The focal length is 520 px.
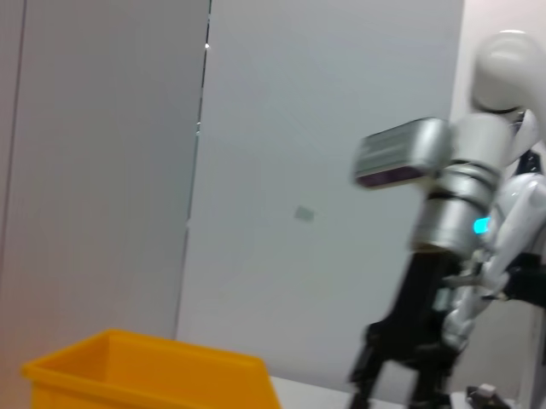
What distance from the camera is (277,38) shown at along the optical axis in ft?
2.737

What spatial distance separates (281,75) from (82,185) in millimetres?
382

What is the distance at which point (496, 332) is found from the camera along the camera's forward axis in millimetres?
2456

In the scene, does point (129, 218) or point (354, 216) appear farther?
point (354, 216)

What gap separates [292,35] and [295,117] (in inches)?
5.05

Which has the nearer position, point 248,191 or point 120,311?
point 120,311

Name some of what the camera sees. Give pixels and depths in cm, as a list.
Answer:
- trash can [146,371]: 57.3 cm

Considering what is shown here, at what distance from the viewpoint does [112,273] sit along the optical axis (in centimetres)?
68.5

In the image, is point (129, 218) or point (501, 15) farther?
point (501, 15)

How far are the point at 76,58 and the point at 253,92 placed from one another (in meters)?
0.340

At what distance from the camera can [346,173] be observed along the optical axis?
82.1 centimetres

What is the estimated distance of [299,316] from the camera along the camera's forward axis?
33.43 inches

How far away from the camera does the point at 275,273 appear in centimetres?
85.7

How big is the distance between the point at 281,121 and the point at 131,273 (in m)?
0.334

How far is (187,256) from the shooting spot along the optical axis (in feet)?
2.930

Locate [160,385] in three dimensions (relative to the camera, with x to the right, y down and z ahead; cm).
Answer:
(-11.6, 19.5, 56.9)

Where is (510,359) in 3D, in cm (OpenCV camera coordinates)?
(113.0, 71.1, 244.0)

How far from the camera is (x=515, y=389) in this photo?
2.437 m
